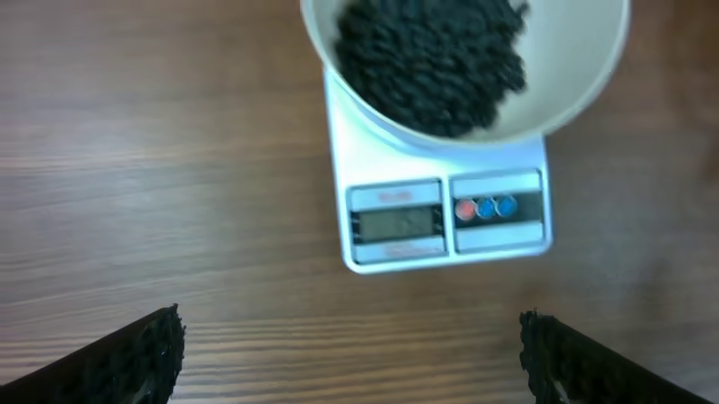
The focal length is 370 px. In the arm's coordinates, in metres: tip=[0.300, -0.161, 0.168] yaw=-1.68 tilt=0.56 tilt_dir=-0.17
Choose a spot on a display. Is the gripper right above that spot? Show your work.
Display: at (400, 223)
Spot straight below the gripper: (351, 271)
Offset right in the image ≈ 0.034 m
Offset up in the image ≈ 0.035 m
Image right, in the arm's axes = (cos(yaw), sin(yaw)) = (cos(-1.68), sin(-1.68)) = (-0.109, -0.994)
Image up, in the arm's axes = (-sin(yaw), cos(yaw)) = (0.994, -0.109)
Move = offset right × image right + offset up × image up = 0.034 × (-0.109, -0.994) + 0.035 × (0.994, -0.109) = (0.031, -0.038) m
Goal = tip + move = (0.300, -0.161) + (0.031, -0.038) = (0.331, -0.199) m
Length of the move = √(0.031² + (-0.038)²) = 0.049 m
Lined up (within 0.02 m)? 0.049 ≥ 0.02, so no
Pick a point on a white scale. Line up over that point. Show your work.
White scale: at (443, 208)
Spot straight below the gripper: (351, 271)
Offset right in the image ≈ 0.065 m
Offset up in the image ≈ 0.046 m
Image right, in the arm's axes = (cos(yaw), sin(yaw)) = (cos(-1.68), sin(-1.68)) = (-0.109, -0.994)
Image up, in the arm's axes = (-sin(yaw), cos(yaw)) = (0.994, -0.109)
Move = offset right × image right + offset up × image up = 0.065 × (-0.109, -0.994) + 0.046 × (0.994, -0.109) = (0.039, -0.070) m
Goal = tip + move = (0.300, -0.161) + (0.039, -0.070) = (0.339, -0.231) m
Length of the move = √(0.039² + (-0.070)²) = 0.080 m
Lined up already (within 0.02 m)? 0.080 ≥ 0.02, so no
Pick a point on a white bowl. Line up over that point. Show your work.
White bowl: at (570, 44)
Spot straight below the gripper: (351, 271)
Offset right in the image ≈ 0.129 m
Offset up in the image ≈ 0.141 m
Image right, in the arm's axes = (cos(yaw), sin(yaw)) = (cos(-1.68), sin(-1.68)) = (-0.109, -0.994)
Image up, in the arm's axes = (-sin(yaw), cos(yaw)) = (0.994, -0.109)
Move = offset right × image right + offset up × image up = 0.129 × (-0.109, -0.994) + 0.141 × (0.994, -0.109) = (0.126, -0.144) m
Goal = tip + move = (0.300, -0.161) + (0.126, -0.144) = (0.426, -0.305) m
Length of the move = √(0.126² + (-0.144)²) = 0.191 m
Lined up already (within 0.02 m)? 0.191 ≥ 0.02, so no
